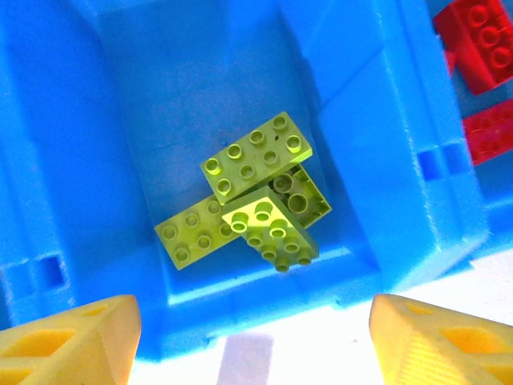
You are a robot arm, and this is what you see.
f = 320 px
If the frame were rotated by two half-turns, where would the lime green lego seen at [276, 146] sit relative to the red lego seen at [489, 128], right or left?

Left.

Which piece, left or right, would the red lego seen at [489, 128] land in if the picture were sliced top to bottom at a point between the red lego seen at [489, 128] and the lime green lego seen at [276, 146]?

Right.

